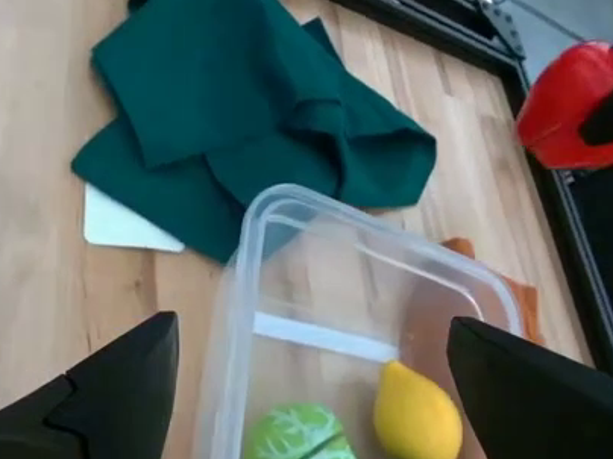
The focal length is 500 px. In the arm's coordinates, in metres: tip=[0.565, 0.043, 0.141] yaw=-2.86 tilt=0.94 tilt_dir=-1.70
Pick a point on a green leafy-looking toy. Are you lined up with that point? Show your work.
Green leafy-looking toy: pixel (296, 458)
Going straight down, the gripper lands at: (140, 421)
Offset right in the image ≈ 0.055 m
Offset up in the image ≈ -0.016 m
Image right, in the arm's axes = (cos(yaw), sin(yaw)) = (cos(-2.86), sin(-2.86)) = (-0.961, -0.278)
Image up, in the arm's axes = (-sin(yaw), cos(yaw)) = (0.278, -0.961)
Move = offset right × image right + offset up × image up = 0.055 × (-0.961, -0.278) + (-0.016) × (0.278, -0.961) = (-0.057, 0.000) m
New position = tip + move = (0.565, 0.043) + (-0.057, 0.000) = (0.508, 0.043) m
Length of the move = √((-0.057)² + 0.000²) = 0.057 m
Lined up (within 0.02 m)? 0.057 ≥ 0.02, so no
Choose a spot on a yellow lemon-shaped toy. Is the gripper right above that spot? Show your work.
Yellow lemon-shaped toy: pixel (414, 412)
Going straight down, the gripper lands at: (140, 421)
Offset right in the image ≈ 0.129 m
Offset up in the image ≈ 0.010 m
Image right, in the arm's axes = (cos(yaw), sin(yaw)) = (cos(-2.86), sin(-2.86)) = (-0.961, -0.278)
Image up, in the arm's axes = (-sin(yaw), cos(yaw)) = (0.278, -0.961)
Move = offset right × image right + offset up × image up = 0.129 × (-0.961, -0.278) + 0.010 × (0.278, -0.961) = (-0.121, -0.045) m
New position = tip + move = (0.565, 0.043) + (-0.121, -0.045) = (0.444, -0.002) m
Length of the move = √((-0.121)² + (-0.045)²) = 0.129 m
Lined up (within 0.02 m)? 0.129 ≥ 0.02, so no
